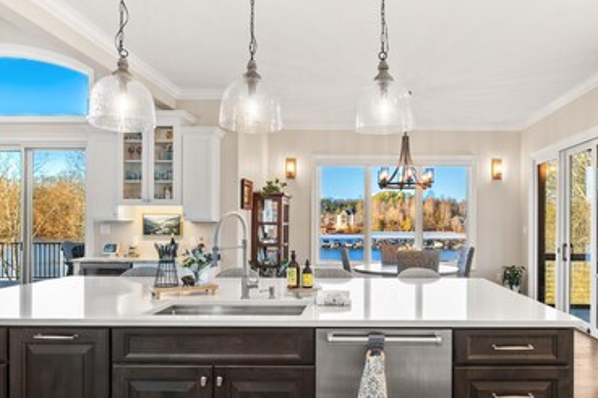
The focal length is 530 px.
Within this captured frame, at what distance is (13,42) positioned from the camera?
7.04 metres

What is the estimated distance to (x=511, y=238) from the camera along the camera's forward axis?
309 inches

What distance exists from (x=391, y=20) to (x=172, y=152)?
3.16m

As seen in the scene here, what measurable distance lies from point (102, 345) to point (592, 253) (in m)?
5.01

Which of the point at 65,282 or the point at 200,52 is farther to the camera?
the point at 200,52

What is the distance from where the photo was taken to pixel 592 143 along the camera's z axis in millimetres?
5455

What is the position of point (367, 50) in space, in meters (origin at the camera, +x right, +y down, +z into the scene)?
(0.64, -1.36, 4.92)

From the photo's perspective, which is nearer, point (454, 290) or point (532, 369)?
point (532, 369)

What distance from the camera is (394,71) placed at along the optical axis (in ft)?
18.1

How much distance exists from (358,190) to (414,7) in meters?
4.57

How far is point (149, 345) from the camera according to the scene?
230cm

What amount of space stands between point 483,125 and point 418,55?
3333 millimetres

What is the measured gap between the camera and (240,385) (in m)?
2.23

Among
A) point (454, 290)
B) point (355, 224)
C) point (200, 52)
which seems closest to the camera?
point (454, 290)

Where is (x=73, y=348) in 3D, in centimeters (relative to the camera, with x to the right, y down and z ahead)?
(-93, 63, 233)

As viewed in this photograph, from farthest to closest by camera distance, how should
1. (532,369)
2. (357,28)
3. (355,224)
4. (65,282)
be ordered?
(355,224) > (357,28) > (65,282) > (532,369)

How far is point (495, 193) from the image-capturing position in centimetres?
792

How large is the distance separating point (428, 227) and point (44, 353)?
660 cm

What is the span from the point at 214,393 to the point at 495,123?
6.79 meters

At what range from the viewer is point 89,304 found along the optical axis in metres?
2.61

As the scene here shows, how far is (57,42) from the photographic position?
4.40m

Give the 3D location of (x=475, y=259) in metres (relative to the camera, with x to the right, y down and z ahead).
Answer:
(2.73, 0.94, 7.91)

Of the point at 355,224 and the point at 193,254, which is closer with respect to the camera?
the point at 193,254
